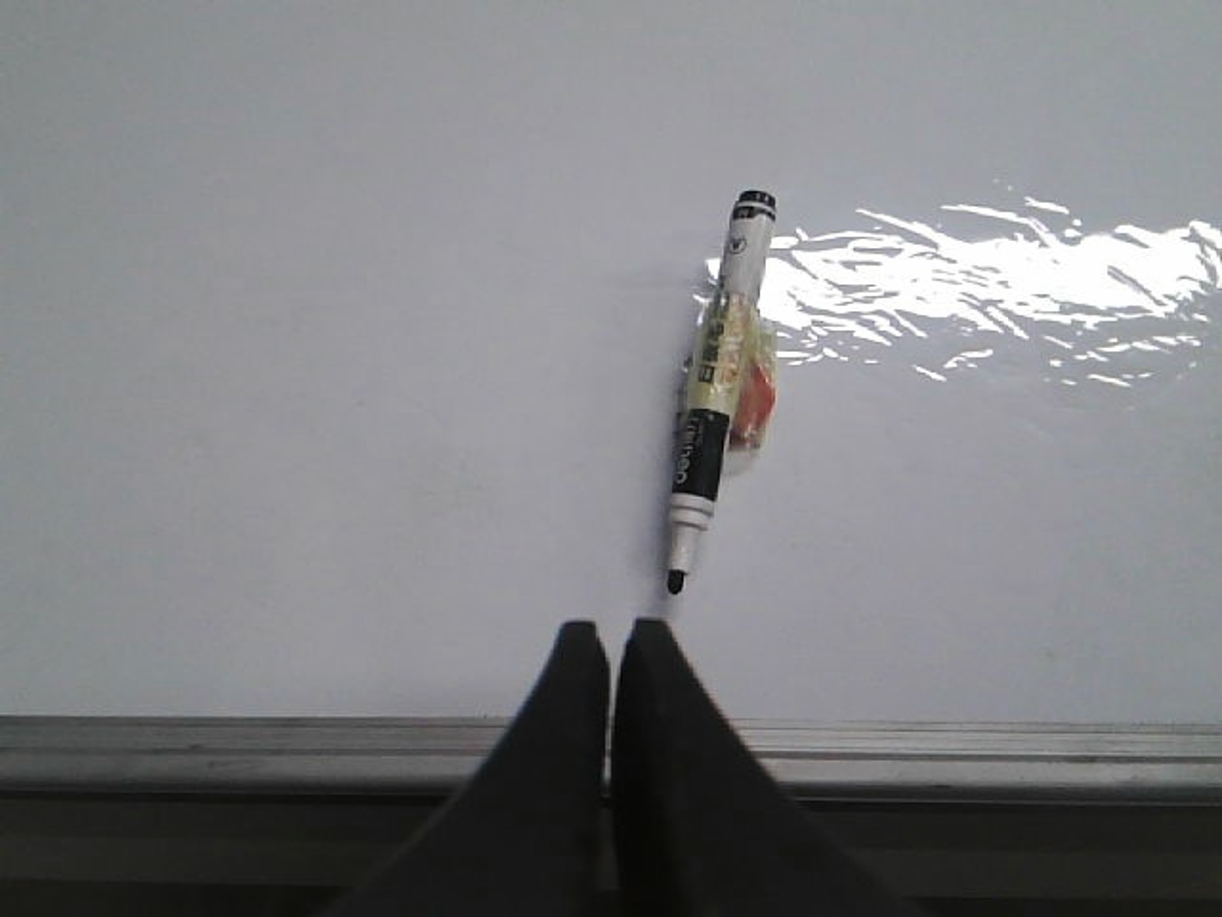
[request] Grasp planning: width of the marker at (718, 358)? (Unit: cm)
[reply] 1.6 centimetres.
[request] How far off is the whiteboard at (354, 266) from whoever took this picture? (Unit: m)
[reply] 0.340 metres.
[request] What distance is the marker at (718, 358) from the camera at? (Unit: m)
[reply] 0.298 metres.
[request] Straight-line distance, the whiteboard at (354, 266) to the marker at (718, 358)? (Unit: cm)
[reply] 13.8 centimetres.
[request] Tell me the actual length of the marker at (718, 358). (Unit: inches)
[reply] 5.4 inches.
